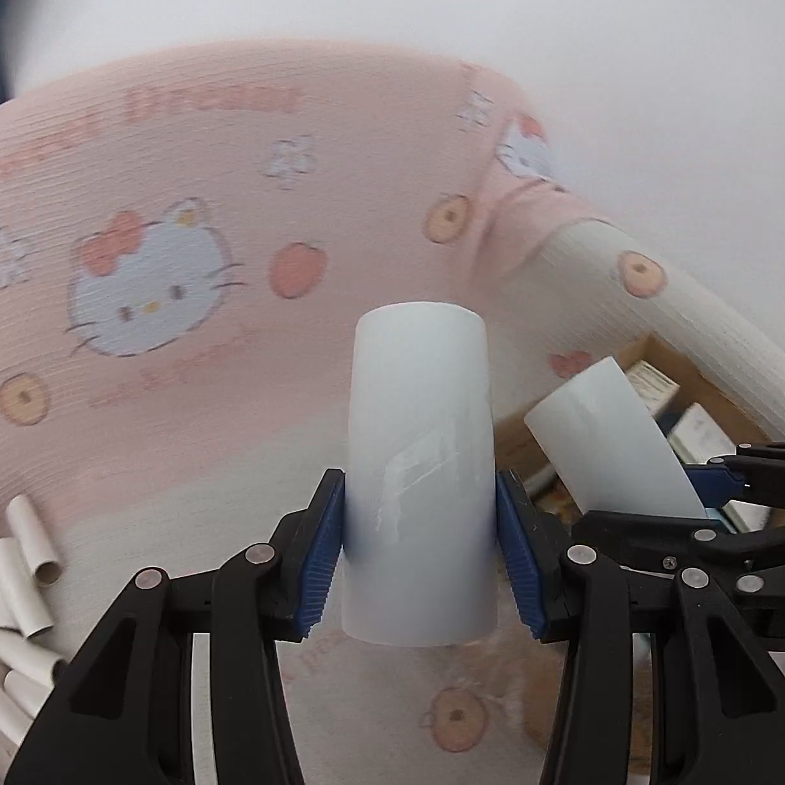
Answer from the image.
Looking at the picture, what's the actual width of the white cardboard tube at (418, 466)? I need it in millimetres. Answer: ~44 millimetres
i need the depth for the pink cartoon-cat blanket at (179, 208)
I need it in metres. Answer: ~0.299 metres
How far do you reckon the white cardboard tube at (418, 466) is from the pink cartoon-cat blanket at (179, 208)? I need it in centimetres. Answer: ~37.3 centimetres
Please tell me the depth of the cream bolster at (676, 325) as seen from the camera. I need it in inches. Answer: ~14.1 inches
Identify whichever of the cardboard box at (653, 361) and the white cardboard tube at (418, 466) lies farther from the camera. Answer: the cardboard box
